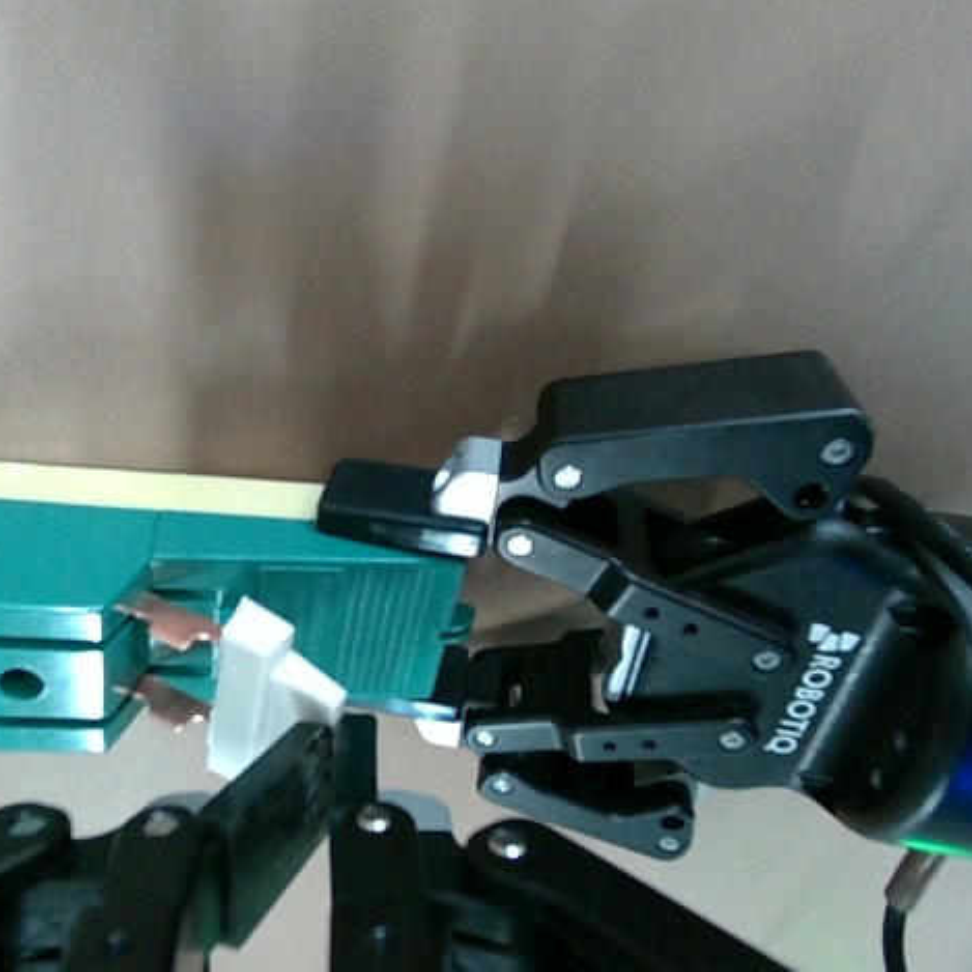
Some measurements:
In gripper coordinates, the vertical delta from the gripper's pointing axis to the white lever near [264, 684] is 22 mm up.
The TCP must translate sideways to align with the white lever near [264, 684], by 10 mm to the left.
